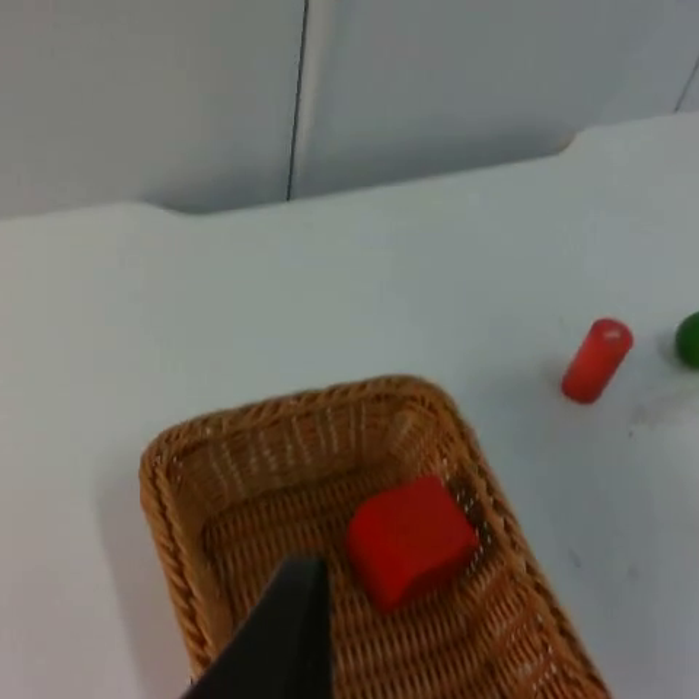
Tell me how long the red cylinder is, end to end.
I'd say 0.066 m.
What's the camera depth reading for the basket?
It's 0.532 m away.
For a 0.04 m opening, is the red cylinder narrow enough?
Yes
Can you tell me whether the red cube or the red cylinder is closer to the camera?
Should be the red cube.
